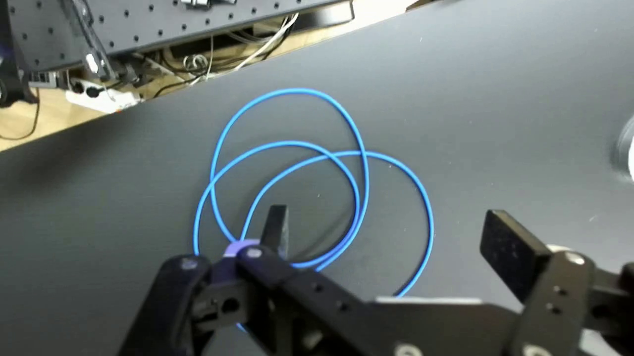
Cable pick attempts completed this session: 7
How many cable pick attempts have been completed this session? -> 7 cable pick attempts have been completed this session.
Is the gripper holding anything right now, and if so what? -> No, there's nothing gripped between its fingers.
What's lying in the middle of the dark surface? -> It's a blue cable laid out in loose overlapping loops.
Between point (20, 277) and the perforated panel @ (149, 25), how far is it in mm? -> about 400 millimeters
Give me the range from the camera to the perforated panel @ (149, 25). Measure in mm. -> about 449 millimeters
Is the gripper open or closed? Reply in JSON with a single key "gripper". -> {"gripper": "open"}
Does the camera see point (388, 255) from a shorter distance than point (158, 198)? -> no
